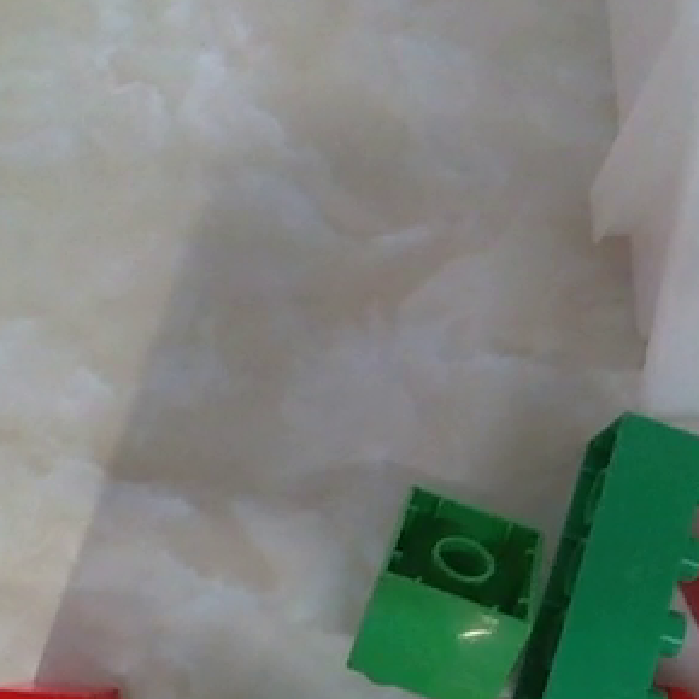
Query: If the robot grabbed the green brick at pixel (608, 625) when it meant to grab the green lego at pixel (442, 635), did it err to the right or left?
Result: right
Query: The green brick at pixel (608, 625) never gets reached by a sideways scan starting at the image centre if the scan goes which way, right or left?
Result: left
